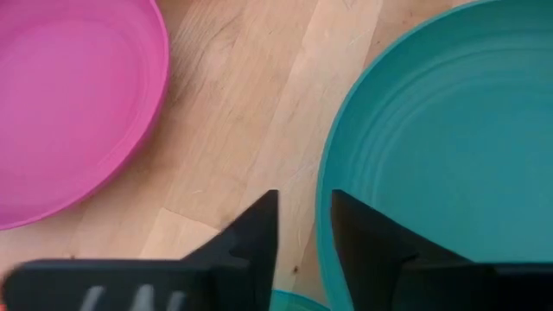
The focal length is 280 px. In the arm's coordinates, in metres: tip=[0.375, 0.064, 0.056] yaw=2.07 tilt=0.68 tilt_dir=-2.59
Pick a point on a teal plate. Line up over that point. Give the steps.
Teal plate: at (438, 148)
Where the gripper would land: (300, 223)
Offset right in the image ≈ 0.082 m
Offset up in the image ≈ 0.042 m
Image right, in the arm's axes = (cos(yaw), sin(yaw)) = (cos(2.07), sin(2.07)) = (-0.479, 0.878)
Image up, in the arm's axes = (-sin(yaw), cos(yaw)) = (-0.878, -0.479)
Move = offset right × image right + offset up × image up = 0.082 × (-0.479, 0.878) + 0.042 × (-0.878, -0.479) = (-0.076, 0.052) m
Goal = tip + move = (0.375, 0.064) + (-0.076, 0.052) = (0.299, 0.116) m
Distance to move = √((-0.076)² + 0.052²) = 0.092 m
Lined up before the move (within 0.02 m)? 0.092 ≥ 0.02, so no
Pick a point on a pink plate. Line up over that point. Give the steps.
Pink plate: at (85, 47)
Where the gripper would land: (300, 223)
Offset right in the image ≈ -0.160 m
Offset up in the image ≈ 0.132 m
Image right, in the arm's axes = (cos(yaw), sin(yaw)) = (cos(2.07), sin(2.07)) = (-0.479, 0.878)
Image up, in the arm's axes = (-sin(yaw), cos(yaw)) = (-0.878, -0.479)
Move = offset right × image right + offset up × image up = -0.160 × (-0.479, 0.878) + 0.132 × (-0.878, -0.479) = (-0.039, -0.204) m
Goal = tip + move = (0.375, 0.064) + (-0.039, -0.204) = (0.336, -0.140) m
Distance to move = √((-0.039)² + (-0.204)²) = 0.208 m
Lined up before the move (within 0.02 m)? 0.208 ≥ 0.02, so no
